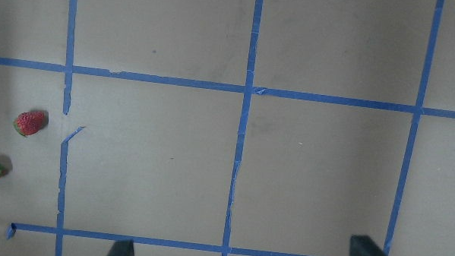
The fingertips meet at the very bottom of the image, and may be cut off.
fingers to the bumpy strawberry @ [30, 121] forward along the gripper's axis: 0.306 metres
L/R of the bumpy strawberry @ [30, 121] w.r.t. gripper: left
